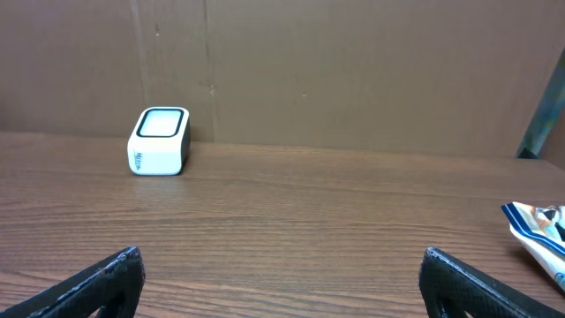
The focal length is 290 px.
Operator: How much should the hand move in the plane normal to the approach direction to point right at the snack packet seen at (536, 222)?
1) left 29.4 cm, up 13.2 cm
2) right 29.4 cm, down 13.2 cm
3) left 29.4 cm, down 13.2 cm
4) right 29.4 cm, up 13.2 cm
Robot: 2)
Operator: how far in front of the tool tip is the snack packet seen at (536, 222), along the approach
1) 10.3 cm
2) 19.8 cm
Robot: 2)
